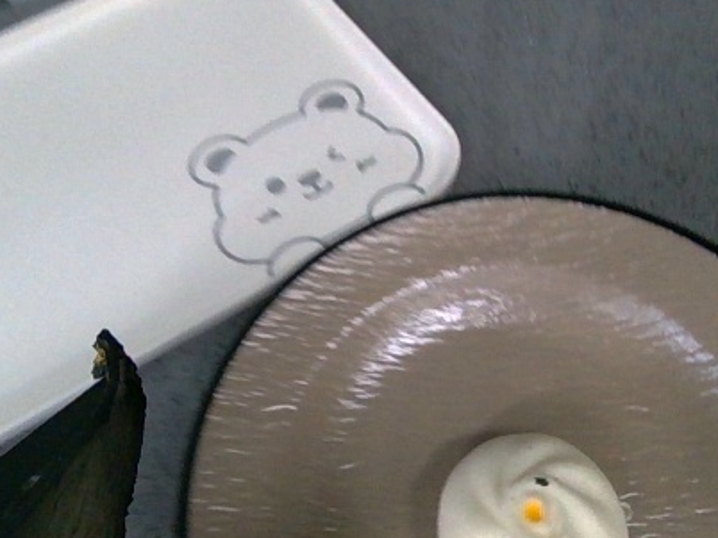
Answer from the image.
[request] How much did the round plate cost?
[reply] The photo can't tell me that
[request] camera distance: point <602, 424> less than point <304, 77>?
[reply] yes
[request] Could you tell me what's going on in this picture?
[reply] A round brownish plate with a dark rim holds a white, swirled bun-like item with an orange dot, next to a white tray with a cartoon bear on it and a dark, pointed object at the lower left.
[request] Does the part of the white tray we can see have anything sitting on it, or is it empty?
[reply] The visible part is empty
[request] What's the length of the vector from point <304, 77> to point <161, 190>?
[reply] about 10.6 centimeters
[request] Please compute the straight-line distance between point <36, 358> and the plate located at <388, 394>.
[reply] about 16.6 centimeters
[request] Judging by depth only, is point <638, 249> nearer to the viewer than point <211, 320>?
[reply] yes
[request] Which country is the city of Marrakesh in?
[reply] Morocco
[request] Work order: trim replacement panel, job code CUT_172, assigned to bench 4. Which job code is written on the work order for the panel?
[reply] CUT_172
